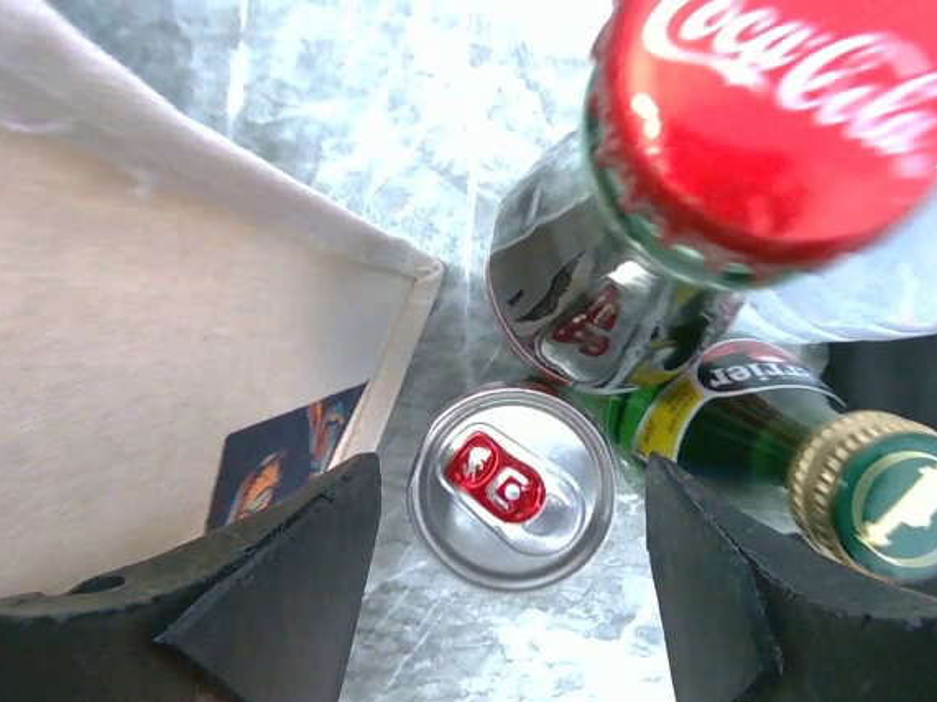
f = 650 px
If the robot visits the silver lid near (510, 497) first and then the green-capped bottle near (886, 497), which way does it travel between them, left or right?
Right.

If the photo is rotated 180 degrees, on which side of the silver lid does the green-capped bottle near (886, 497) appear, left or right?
Left.

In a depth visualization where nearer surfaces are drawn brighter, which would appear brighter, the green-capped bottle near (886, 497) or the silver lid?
The green-capped bottle.

